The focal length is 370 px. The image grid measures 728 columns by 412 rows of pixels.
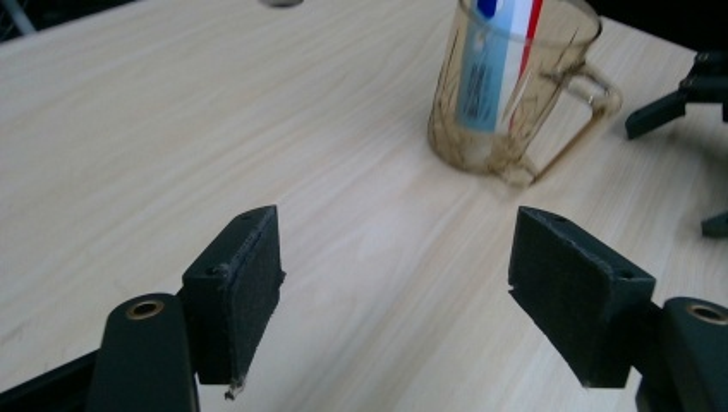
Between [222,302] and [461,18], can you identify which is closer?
[222,302]

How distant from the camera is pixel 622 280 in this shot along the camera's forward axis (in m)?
0.065

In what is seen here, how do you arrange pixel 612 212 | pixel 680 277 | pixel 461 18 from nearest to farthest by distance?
pixel 461 18, pixel 680 277, pixel 612 212

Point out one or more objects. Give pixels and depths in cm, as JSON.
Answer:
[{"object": "tube", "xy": [493, 59], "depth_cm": 20.0}, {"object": "mug", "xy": [507, 103], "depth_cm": 21.5}]

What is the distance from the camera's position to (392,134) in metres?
0.277

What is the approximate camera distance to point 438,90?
0.246 metres

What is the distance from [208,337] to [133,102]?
27.4 cm

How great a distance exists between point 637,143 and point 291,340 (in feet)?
1.010

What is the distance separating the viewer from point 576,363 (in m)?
0.074

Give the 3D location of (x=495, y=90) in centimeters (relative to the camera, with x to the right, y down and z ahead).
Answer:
(7.6, -6.6, 21.1)

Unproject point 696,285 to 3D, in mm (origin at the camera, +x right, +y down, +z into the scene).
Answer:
(202, 49, 223)

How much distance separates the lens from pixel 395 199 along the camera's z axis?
241 mm

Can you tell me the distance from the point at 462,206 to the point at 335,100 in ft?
0.434

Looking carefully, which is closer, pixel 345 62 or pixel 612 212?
pixel 612 212

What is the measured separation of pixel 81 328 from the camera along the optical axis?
17.6 centimetres

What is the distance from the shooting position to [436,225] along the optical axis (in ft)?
0.758

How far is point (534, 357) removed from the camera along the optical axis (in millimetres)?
187

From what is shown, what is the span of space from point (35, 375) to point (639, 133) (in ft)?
1.339
